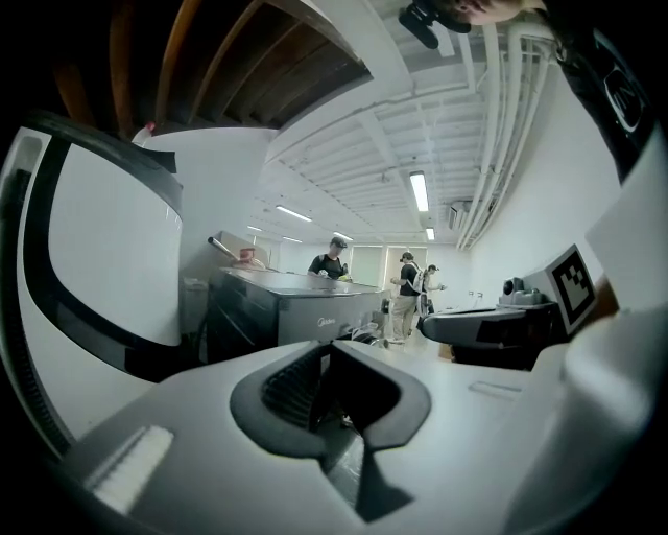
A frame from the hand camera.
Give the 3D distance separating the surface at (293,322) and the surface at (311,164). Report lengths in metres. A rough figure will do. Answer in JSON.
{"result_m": 2.9}
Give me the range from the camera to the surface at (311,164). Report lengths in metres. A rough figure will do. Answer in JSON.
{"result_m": 2.5}
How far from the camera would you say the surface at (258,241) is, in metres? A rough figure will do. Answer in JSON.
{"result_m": 5.1}
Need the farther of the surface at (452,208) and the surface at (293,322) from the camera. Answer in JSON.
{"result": "surface at (452,208)"}
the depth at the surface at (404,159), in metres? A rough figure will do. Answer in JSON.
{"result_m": 2.0}
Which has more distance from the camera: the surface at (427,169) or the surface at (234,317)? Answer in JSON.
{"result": "surface at (427,169)"}
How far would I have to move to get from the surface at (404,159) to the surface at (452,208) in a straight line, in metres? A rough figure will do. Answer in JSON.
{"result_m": 1.7}
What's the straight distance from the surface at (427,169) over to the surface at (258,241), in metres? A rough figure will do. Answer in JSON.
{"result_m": 5.1}
